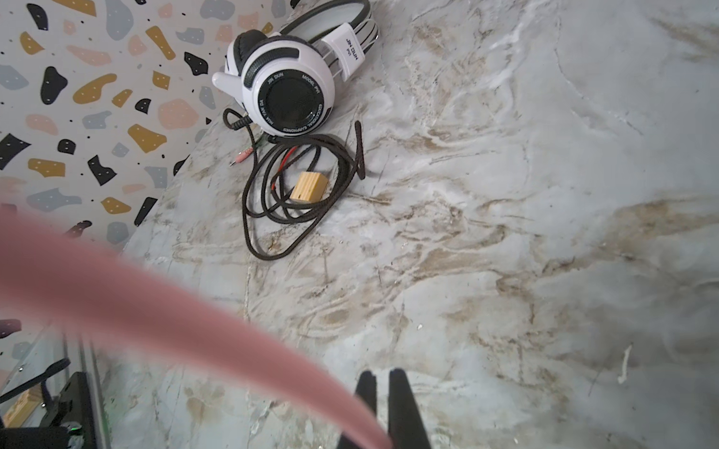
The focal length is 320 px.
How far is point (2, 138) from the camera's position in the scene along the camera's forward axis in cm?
48.7

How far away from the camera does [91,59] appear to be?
0.51 metres

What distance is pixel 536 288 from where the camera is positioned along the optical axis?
185 mm

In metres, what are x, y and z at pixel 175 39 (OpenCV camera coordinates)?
(-0.316, -0.302, 0.562)

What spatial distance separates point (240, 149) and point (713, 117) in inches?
19.20

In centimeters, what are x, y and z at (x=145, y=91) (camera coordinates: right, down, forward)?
(-36.2, -21.4, 56.4)

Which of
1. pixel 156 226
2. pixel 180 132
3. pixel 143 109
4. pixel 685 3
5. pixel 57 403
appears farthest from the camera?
pixel 180 132

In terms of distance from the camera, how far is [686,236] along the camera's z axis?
0.507 feet

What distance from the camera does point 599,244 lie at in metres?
0.17

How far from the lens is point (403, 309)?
9.04 inches

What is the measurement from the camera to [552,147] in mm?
212

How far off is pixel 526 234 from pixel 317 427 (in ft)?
0.61

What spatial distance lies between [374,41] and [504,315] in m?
0.31

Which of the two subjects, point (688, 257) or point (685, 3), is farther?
point (685, 3)

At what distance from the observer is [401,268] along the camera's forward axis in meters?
0.24

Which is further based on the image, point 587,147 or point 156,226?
point 156,226

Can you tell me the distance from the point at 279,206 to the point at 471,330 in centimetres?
24.1
